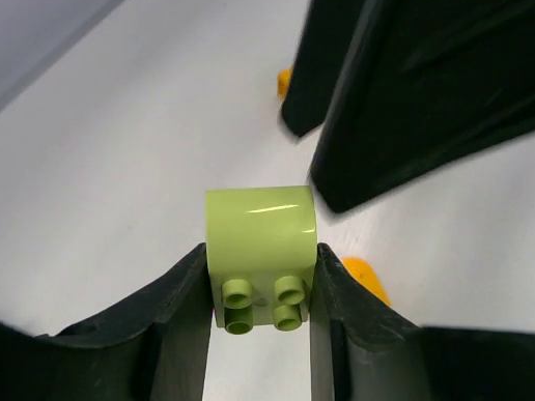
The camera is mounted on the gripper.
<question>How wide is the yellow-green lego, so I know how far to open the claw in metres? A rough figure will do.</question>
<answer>About 0.03 m.</answer>
